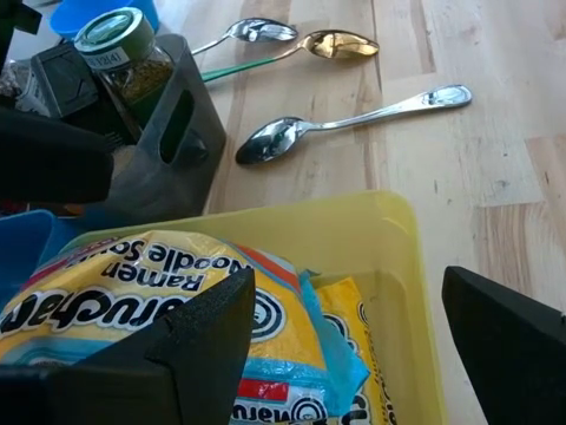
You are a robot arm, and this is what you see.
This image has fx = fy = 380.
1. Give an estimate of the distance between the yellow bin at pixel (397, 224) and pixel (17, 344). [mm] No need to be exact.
148 millimeters
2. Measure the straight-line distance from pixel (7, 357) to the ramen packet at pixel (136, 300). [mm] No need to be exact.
37 millimeters
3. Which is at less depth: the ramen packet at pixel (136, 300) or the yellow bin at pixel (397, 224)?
the ramen packet
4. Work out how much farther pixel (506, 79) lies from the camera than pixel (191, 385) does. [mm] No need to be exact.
200 millimeters
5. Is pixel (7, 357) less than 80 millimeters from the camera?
nope
